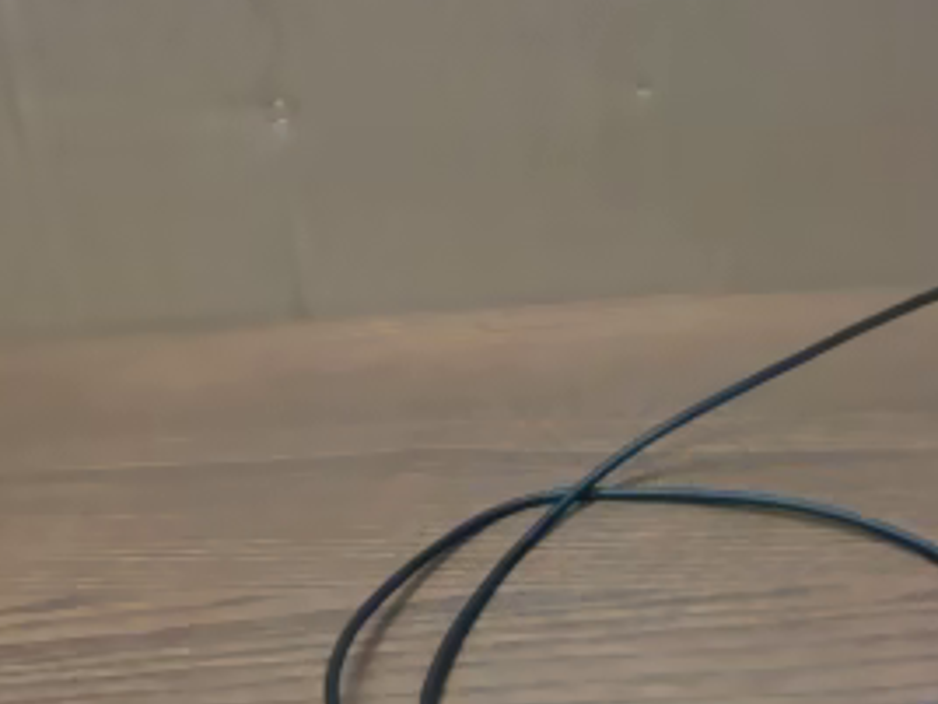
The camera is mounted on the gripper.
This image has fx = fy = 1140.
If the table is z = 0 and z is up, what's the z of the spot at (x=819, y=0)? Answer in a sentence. Relative to the table, the height of the spot at (x=819, y=0) is 14.8 cm.
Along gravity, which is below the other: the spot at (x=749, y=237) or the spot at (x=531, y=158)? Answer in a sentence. The one that's lower is the spot at (x=749, y=237).
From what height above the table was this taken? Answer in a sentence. The camera is 25.8 cm above the table.
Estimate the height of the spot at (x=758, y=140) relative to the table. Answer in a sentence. Relative to the table, the height of the spot at (x=758, y=140) is 8.1 cm.
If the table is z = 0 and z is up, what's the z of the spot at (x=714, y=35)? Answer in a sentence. The spot at (x=714, y=35) is 13.6 cm above the table.
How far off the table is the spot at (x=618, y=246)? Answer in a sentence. Relative to the table, the height of the spot at (x=618, y=246) is 2.9 cm.
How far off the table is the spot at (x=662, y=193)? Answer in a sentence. Measured up from the table, the spot at (x=662, y=193) is at 5.7 cm.
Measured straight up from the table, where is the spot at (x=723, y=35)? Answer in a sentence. Relative to the table, the height of the spot at (x=723, y=35) is 13.5 cm.
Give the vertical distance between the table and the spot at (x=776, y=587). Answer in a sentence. Relative to the table, the height of the spot at (x=776, y=587) is 0.0 cm.
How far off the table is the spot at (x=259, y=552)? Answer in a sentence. The spot at (x=259, y=552) is 0.0 cm above the table.
